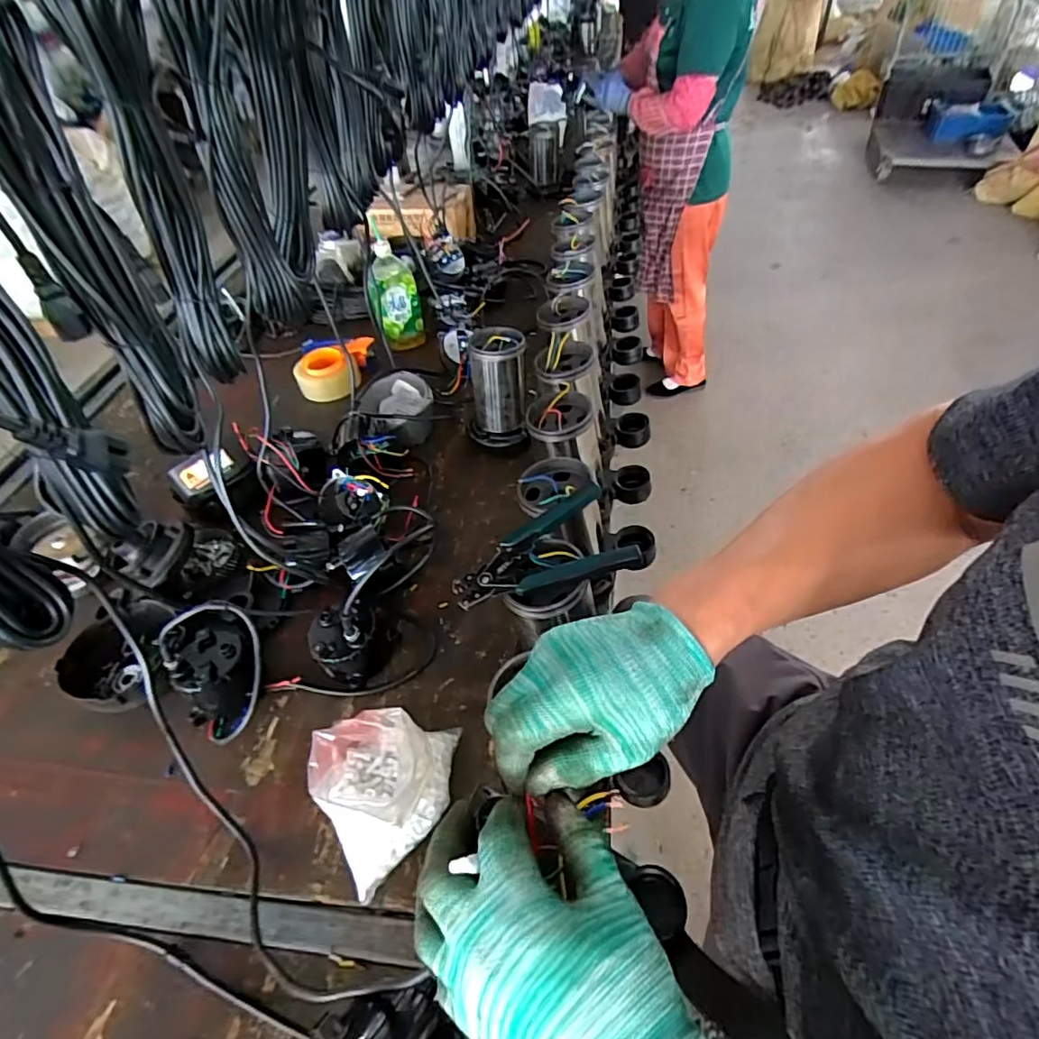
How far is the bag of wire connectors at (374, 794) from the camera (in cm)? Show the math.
Opposite edges: (368, 710), (368, 905)
True size parallel to the image plane ≈ 19.8 cm
Size in pixels = 905 − 710 = 195 px
Focal length ≈ 570 px
Depth = focal length × true size / size in pixels = 570 × 19.8 / 195 = 57.9 cm
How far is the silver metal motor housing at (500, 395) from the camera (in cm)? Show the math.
Opposite edges: (496, 327), (498, 448)
True size parallel to the image plane ≈ 20.0 cm
Size in pixels = √((498 − 496)² + (448 − 327)²) = 121 px
Depth = focal length × true size / size in pixels = 570 × 20.0 / 121 = 94.2 cm
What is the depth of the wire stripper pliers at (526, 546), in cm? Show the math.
Opposite edges: (454, 590), (648, 529)
True size parallel to the image plane ≈ 20.9 cm
Size in pixels = √((648 − 454)² + (590 − 529)²) = 203 px
Depth = focal length × true size / size in pixels = 570 × 20.9 / 203 = 58.7 cm
